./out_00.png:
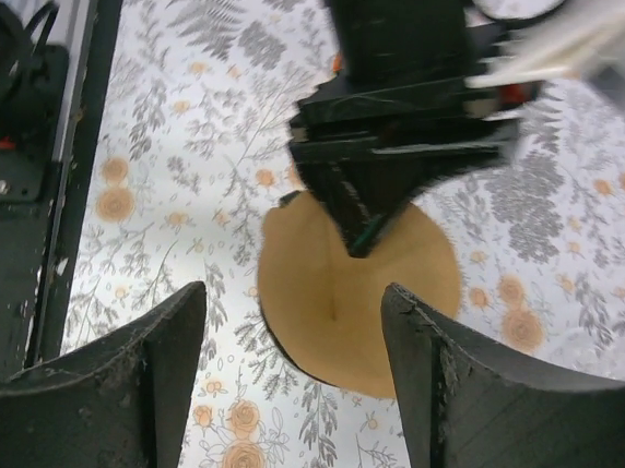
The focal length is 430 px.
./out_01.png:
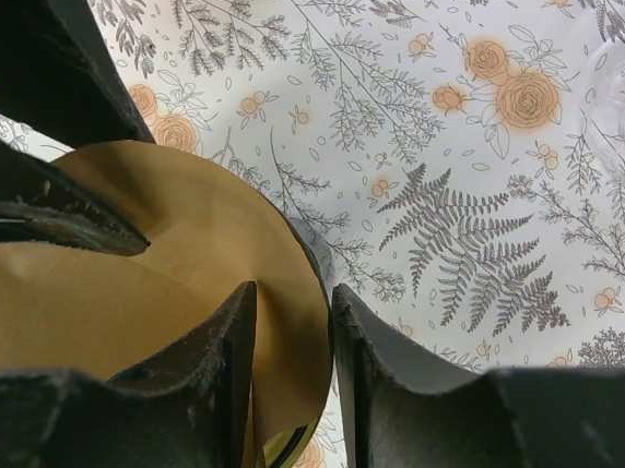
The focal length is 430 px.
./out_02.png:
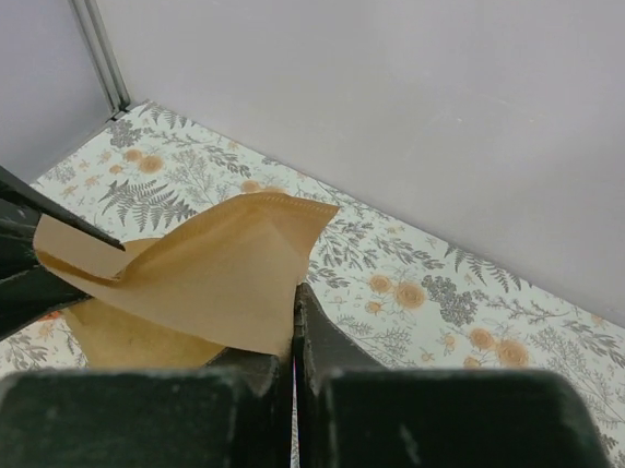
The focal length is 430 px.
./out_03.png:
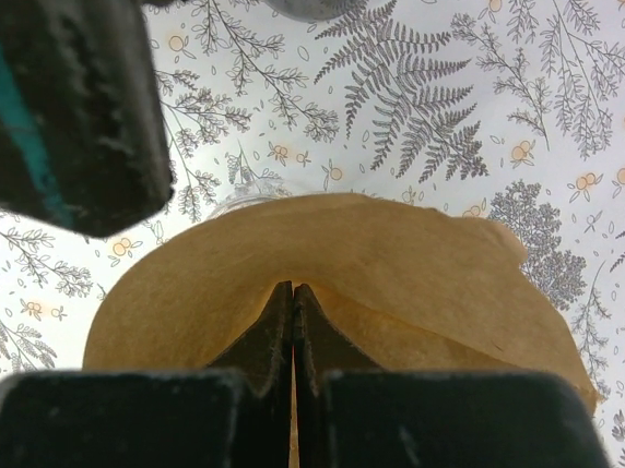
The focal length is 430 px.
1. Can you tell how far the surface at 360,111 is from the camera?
roughly 29.9 cm
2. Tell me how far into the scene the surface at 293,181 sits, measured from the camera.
roughly 30.1 cm
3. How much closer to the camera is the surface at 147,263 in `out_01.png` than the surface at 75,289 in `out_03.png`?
14.3 cm
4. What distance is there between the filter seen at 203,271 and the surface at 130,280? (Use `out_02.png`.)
roughly 2.1 cm
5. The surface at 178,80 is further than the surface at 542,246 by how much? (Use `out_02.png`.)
roughly 14.4 cm
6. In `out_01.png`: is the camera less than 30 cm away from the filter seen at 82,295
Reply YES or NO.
YES
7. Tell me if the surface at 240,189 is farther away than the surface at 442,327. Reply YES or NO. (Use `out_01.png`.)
NO
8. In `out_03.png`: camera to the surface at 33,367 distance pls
roughly 29.5 cm
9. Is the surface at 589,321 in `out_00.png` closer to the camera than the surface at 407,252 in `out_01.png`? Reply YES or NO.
NO
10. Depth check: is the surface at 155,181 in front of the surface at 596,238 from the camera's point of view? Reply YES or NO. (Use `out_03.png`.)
YES
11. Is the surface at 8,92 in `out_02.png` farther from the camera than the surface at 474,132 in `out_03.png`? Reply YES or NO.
YES
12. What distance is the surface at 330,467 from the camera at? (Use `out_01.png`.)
roughly 32.0 cm
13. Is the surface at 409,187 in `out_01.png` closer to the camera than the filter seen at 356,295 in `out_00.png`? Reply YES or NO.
NO
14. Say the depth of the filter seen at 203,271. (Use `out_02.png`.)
roughly 12.8 cm
